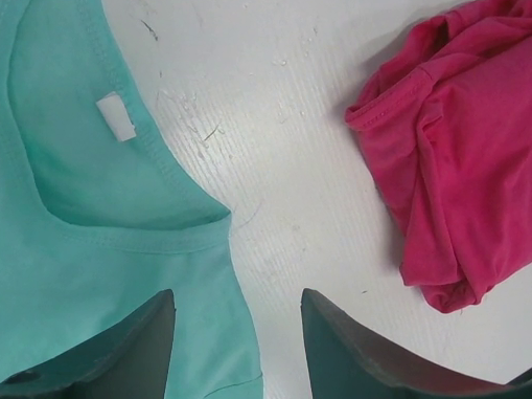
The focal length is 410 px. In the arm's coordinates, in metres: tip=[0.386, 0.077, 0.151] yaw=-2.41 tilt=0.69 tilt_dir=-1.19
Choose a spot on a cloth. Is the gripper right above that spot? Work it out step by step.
Cloth: at (463, 120)
Going straight down, the gripper lands at: (186, 233)
Error right in the picture ≈ 0.173 m
Error up in the picture ≈ 0.072 m
Picture right, in the arm's axes = (cos(yaw), sin(yaw)) = (cos(-2.41), sin(-2.41)) = (-0.744, -0.668)
Picture up, in the arm's axes = (-sin(yaw), cos(yaw)) = (0.668, -0.744)
Move = error right * picture right + error up * picture up = 0.173 * (-0.744, -0.668) + 0.072 * (0.668, -0.744) = (-0.081, -0.169) m
Target = tip + move = (0.386, 0.077) + (-0.081, -0.169) = (0.305, -0.092) m
Length of the move = sqrt((-0.081)^2 + (-0.169)^2) = 0.187 m
Lined up (within 0.02 m)? 0.187 >= 0.02, so no
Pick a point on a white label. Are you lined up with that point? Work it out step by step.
White label: at (112, 107)
Going straight down, the gripper lands at: (186, 233)
Error right in the picture ≈ -0.041 m
Error up in the picture ≈ 0.079 m
Picture right, in the arm's axes = (cos(yaw), sin(yaw)) = (cos(-2.41), sin(-2.41)) = (-0.744, -0.668)
Picture up, in the arm's axes = (-sin(yaw), cos(yaw)) = (0.668, -0.744)
Move = error right * picture right + error up * picture up = -0.041 * (-0.744, -0.668) + 0.079 * (0.668, -0.744) = (0.083, -0.031) m
Target = tip + move = (0.386, 0.077) + (0.083, -0.031) = (0.469, 0.046) m
Length of the move = sqrt(0.083^2 + (-0.031)^2) = 0.089 m
Lined up (within 0.02 m)? 0.089 >= 0.02, so no
